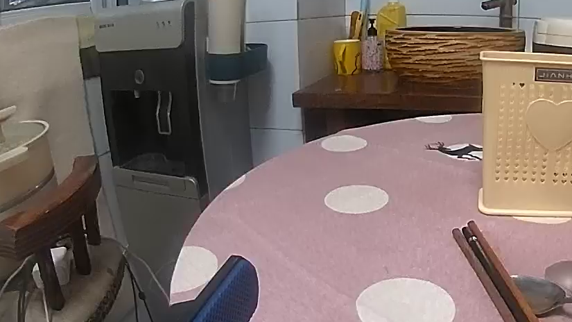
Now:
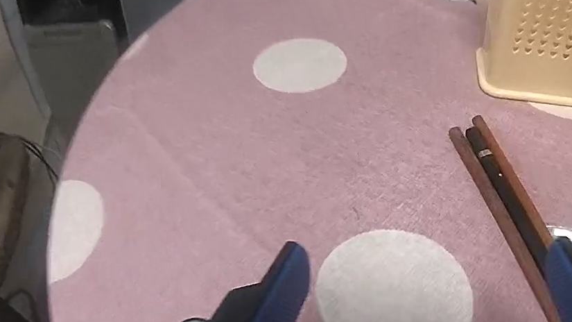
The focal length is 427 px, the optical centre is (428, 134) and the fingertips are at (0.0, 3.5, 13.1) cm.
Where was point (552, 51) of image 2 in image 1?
[523, 178]
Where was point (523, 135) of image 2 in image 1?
[504, 234]
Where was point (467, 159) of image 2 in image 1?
[461, 245]
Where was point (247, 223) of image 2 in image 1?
[317, 274]
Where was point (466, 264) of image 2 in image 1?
[454, 295]
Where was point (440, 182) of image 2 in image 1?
[442, 258]
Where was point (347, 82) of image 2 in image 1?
[388, 209]
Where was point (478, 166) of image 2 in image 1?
[468, 247]
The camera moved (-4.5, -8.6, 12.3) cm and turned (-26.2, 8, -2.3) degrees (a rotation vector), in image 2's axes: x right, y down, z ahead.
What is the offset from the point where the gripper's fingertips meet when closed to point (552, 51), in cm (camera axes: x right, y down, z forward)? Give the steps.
Same point in image 1: (523, 178)
Lens distortion: small
Without the rotation = (523, 178) rotated by (26.2, -8, 2.3) degrees = (467, -20)
Disparity in x = 467 − 552 = -85 px
Pixels from centre = 467 − 428 = 39 px
Depth = (focal length × move right − pixels from centre × move ahead) / disparity = (427 × (-4.5) − 39 × 12.3) / (-85) = (-1921.5 − 479.7) / (-85) = -2401.2 / (-85) = 28.2 cm
Right of the camera ≈ 8.5 cm
Down from the camera ≈ -5.7 cm
From the fingertips = (right, down, depth) − fingertips = (8.5, -5.7, 28.2) − (0.0, 3.5, 13.1) = (8.5, -9.2, 15.1) cm
Between the fingers? no
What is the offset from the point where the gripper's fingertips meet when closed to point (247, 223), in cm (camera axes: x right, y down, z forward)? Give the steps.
Same point in image 1: (317, 274)
Lens distortion: significant, but it mostly cancels in the depth
Without the rotation = (317, 274) rotated by (26.2, -8, 2.3) degrees = (254, 69)
Disparity in y = 69 − 223 = -154 px
Pixels from centre = 69 − 134 = -65 px
Depth = (focal length × move down − pixels from centre × move ahead) / disparity = (427 × (-8.6) − (-65) × 12.3) / (-154) = (-3672.2 − (-799.5)) / (-154) = -2872.7 / (-154) = 18.7 cm
Right of the camera ≈ -8.6 cm
Down from the camera ≈ 4.2 cm
From the fingertips = (right, down, depth) − fingertips = (-8.6, 4.2, 18.7) − (0.0, 3.5, 13.1) = (-8.6, 0.7, 5.6) cm
Between the fingers? no
